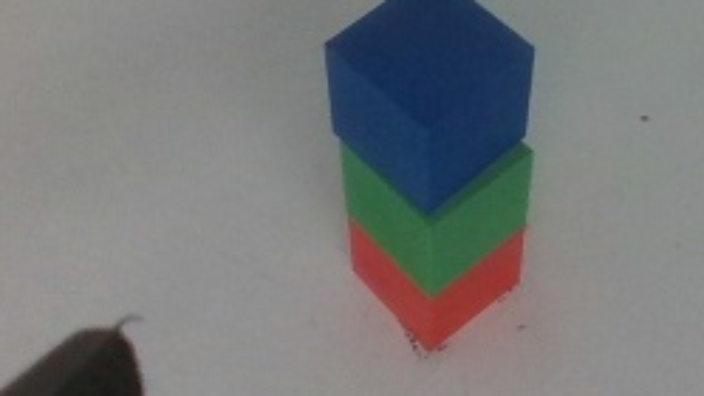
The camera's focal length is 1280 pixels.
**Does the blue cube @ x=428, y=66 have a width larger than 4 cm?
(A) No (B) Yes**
(B)

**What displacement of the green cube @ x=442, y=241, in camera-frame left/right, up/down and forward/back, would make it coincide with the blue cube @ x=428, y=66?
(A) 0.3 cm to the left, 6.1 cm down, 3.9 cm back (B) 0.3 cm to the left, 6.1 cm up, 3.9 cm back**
(B)

